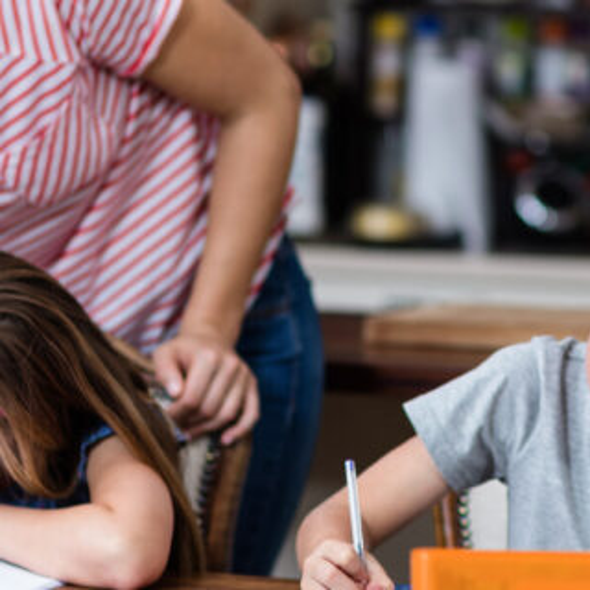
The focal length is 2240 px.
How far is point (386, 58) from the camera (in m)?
4.234
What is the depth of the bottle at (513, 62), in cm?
413.8
